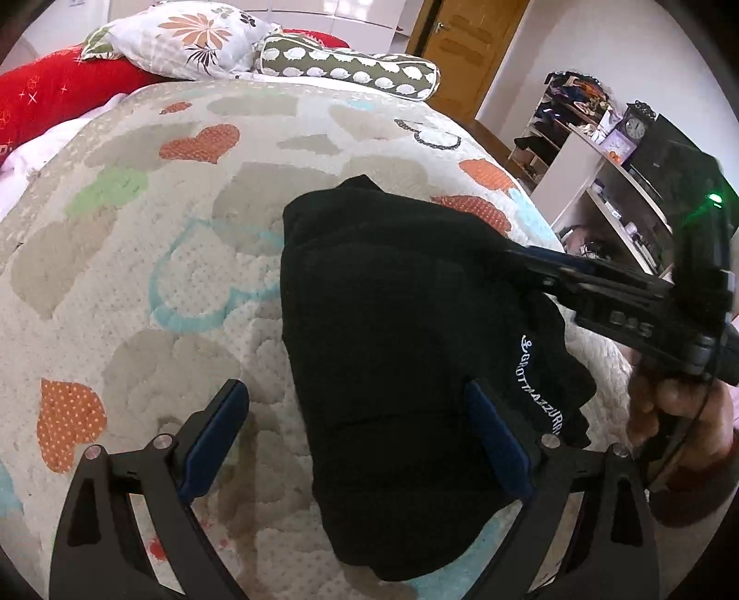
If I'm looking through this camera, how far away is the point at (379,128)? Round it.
34 centimeters.

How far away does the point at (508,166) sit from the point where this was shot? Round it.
190 centimeters.

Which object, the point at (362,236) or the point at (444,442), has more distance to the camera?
The point at (362,236).

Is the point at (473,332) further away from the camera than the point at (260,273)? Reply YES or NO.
NO.

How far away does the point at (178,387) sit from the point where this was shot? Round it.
11 centimeters.

